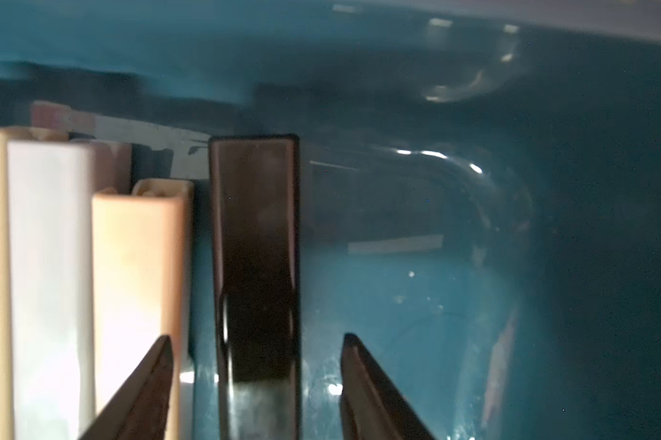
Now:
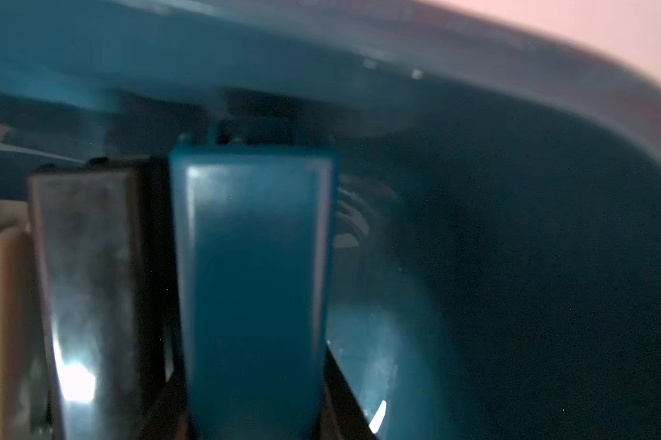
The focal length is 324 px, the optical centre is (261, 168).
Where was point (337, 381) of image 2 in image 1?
on the gripper
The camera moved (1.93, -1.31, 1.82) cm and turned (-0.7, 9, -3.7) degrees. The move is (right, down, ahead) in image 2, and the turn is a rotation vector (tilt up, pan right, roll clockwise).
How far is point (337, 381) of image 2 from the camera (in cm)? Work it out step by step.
Match in image 1: it moves with the camera, so can't triangulate
Depth ≈ 7.5 cm
